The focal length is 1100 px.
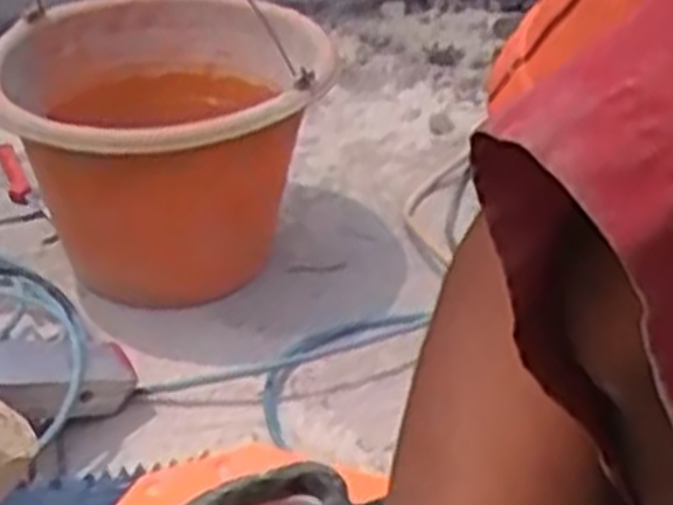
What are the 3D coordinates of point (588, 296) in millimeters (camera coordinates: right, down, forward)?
(50, 9, 228)

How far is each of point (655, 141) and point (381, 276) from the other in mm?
705

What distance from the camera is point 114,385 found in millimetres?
691

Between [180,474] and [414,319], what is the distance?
0.801ft

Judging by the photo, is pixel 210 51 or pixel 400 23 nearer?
pixel 210 51

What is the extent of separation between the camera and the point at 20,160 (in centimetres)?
101.0

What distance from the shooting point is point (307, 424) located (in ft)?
2.336

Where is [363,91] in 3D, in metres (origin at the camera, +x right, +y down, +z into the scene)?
(0.027, -0.161, 1.118)

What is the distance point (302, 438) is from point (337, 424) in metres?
0.027

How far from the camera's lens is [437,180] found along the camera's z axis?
97.3cm

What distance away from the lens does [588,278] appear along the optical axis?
22.6cm

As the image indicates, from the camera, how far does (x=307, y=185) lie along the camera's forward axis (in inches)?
38.03

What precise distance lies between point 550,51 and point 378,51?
90.9 cm

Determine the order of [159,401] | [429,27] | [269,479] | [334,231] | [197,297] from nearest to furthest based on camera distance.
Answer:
[269,479] < [159,401] < [197,297] < [334,231] < [429,27]

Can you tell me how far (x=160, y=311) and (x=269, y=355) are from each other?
0.103 metres

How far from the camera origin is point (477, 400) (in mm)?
318

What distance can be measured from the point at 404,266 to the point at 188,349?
19.7 cm

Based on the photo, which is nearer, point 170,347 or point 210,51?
point 170,347

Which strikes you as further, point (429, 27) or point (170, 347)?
point (429, 27)

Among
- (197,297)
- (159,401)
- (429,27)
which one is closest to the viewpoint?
(159,401)

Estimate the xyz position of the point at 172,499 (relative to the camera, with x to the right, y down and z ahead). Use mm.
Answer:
(-91, 138, 608)

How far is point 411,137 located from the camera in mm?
1051

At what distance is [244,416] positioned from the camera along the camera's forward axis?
71.5 cm
